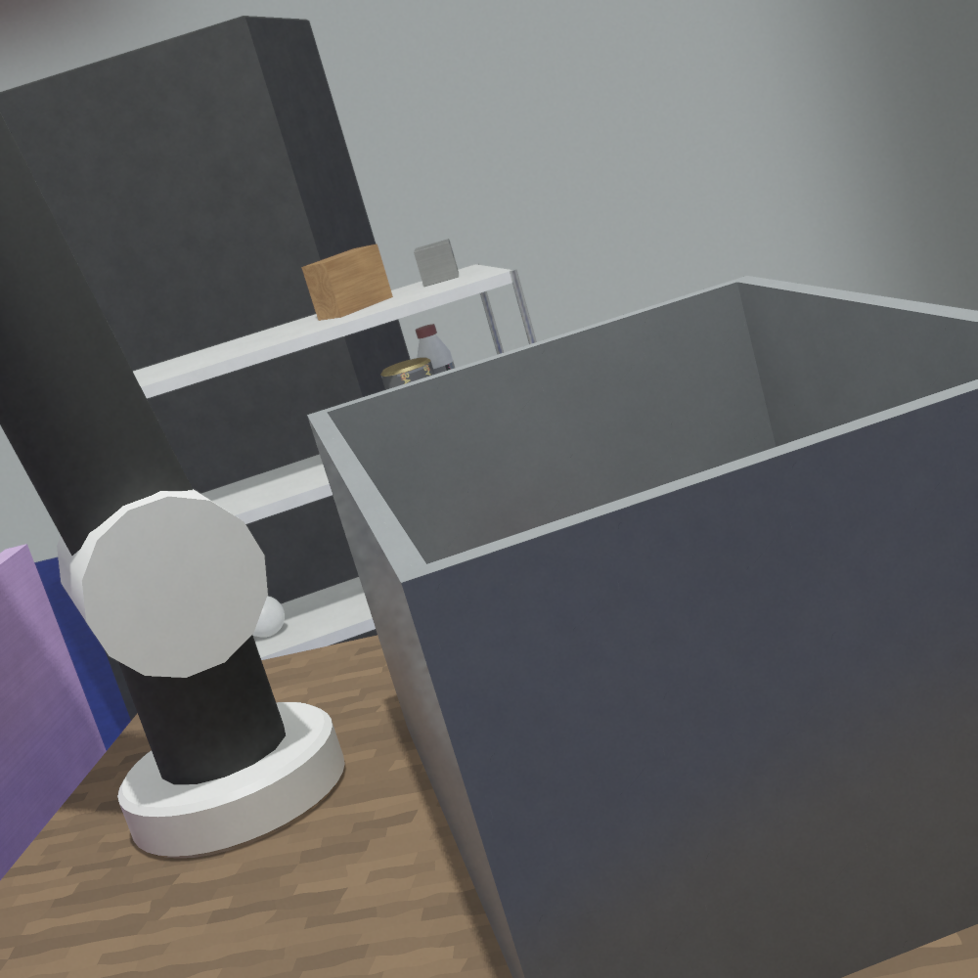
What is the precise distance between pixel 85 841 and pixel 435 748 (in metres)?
0.365

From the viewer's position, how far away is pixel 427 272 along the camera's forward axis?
2069 millimetres

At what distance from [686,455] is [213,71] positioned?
197.2 centimetres

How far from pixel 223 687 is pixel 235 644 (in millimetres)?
35

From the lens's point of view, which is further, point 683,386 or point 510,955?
point 683,386

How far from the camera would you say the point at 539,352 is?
0.910 m

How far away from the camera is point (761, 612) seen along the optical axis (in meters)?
0.548

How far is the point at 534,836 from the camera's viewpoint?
0.547 m

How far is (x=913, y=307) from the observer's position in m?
0.712

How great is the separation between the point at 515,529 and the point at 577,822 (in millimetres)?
394

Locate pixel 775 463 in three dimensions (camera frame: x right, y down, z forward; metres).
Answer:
(0.107, -0.010, 0.536)

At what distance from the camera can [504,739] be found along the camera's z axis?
1.760 ft

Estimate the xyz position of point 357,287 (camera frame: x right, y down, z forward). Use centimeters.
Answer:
(-18.4, -28.3, 201.8)

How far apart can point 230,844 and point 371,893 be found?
5.01 inches

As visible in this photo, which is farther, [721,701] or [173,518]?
[173,518]

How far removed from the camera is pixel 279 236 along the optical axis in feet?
8.954

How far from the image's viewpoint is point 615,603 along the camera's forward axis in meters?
0.535

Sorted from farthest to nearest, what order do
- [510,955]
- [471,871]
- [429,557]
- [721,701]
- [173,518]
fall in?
[429,557] → [173,518] → [471,871] → [510,955] → [721,701]

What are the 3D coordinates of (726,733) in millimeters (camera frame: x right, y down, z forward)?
(91, 94, 555)

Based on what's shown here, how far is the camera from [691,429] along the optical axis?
0.941 meters

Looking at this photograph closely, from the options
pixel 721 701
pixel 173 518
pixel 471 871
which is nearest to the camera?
pixel 721 701

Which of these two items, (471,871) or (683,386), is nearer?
(471,871)

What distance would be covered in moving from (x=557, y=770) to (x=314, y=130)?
2.527 meters
